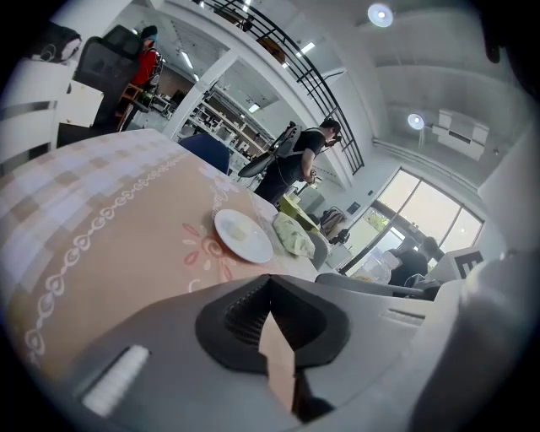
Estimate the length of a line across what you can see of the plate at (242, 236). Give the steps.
Real size ≈ 15.1 cm
Edges: (215, 214), (271, 259)
Size in pixels = √((271 − 215)² + (259 − 214)²) = 72 px
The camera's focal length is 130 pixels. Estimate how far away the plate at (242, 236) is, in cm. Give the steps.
Distance from the camera = focal length × real size / size in pixels = 130 × 15.1 / 72 = 27.3 cm
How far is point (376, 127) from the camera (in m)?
3.152
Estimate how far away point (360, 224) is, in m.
3.815
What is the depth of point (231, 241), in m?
0.230
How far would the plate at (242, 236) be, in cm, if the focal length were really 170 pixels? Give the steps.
Distance from the camera = focal length × real size / size in pixels = 170 × 15.1 / 72 = 35.7 cm
